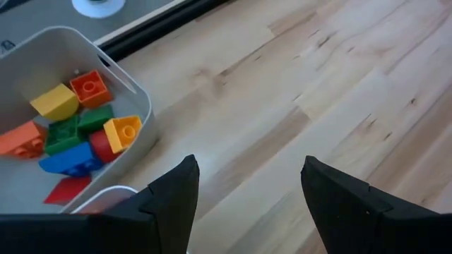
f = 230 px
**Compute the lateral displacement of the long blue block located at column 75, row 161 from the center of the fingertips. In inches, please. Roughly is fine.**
Left by 6 in.

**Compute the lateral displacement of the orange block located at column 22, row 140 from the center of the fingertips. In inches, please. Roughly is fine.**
Left by 9 in.

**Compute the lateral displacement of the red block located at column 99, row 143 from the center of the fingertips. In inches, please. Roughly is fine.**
Left by 6 in.

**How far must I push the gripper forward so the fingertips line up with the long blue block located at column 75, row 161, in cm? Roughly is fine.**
About 10 cm.

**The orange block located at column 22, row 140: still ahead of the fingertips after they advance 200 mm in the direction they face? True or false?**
False.

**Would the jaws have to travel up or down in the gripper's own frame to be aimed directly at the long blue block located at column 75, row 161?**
Down.

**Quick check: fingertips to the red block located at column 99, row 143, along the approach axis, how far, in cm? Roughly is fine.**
About 12 cm.

